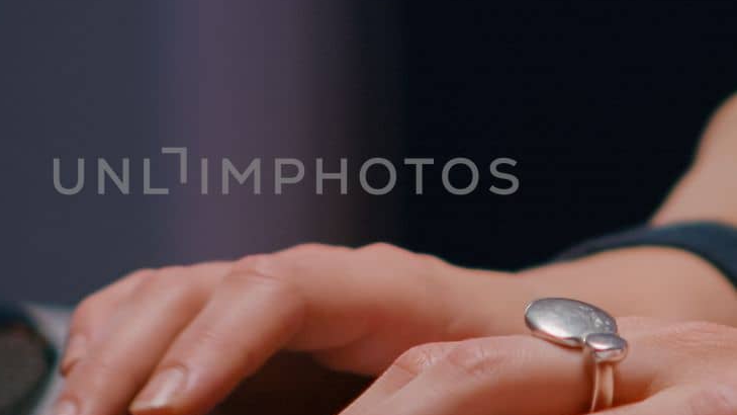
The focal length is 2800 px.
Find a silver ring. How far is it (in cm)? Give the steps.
Location: (582, 338)
Edges: (543, 297), (613, 403)
Apparent span = sqrt((613 - 543)^2 + (403 - 297)^2) = 127 px
Real span ≈ 2.7 cm
Distance = focal length * real span / apparent span = 2800 * 2.7 / 127 = 59.5 cm
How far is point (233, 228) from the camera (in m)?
0.702
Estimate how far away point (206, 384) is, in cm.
63.7
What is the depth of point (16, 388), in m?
0.857
